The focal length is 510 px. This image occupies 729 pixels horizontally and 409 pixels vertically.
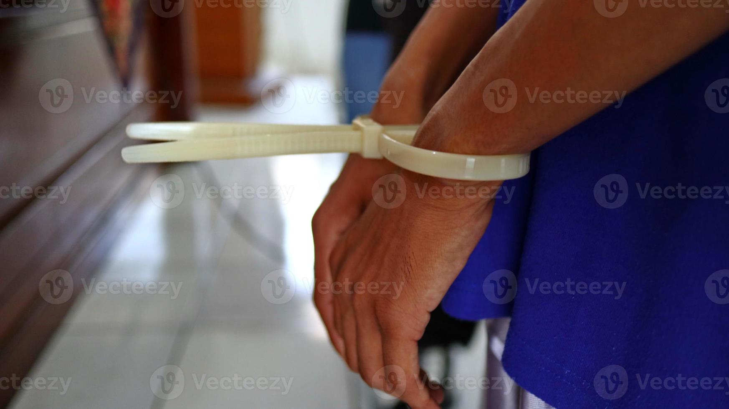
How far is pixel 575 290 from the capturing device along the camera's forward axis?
321 mm

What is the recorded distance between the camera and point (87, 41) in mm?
1261

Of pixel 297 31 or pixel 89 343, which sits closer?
pixel 89 343

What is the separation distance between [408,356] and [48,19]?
1056 mm

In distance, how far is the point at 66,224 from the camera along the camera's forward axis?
3.69ft

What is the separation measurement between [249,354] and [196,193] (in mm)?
992

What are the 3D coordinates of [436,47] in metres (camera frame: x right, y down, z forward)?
(0.07, -0.15, 0.49)

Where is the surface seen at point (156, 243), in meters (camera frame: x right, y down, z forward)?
(-0.61, 0.11, 1.48)

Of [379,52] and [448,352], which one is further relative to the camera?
[379,52]

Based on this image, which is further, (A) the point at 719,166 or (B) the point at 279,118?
(B) the point at 279,118

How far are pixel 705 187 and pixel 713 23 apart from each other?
0.30 ft

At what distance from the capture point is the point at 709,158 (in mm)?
281

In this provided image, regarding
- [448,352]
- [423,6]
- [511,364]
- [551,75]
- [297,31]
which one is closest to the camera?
[551,75]

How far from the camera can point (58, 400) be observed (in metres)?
0.88

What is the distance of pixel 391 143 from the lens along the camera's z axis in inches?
14.1

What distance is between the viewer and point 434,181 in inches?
12.8

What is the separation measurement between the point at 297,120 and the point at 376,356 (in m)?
2.98

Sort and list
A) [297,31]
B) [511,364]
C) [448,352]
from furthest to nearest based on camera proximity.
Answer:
[297,31] > [448,352] > [511,364]

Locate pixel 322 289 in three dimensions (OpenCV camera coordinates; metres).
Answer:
(-0.04, 0.08, 0.46)

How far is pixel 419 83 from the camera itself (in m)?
0.49

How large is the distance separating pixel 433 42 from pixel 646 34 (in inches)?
10.4

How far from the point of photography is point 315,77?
489cm

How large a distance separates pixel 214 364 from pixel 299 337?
0.63ft
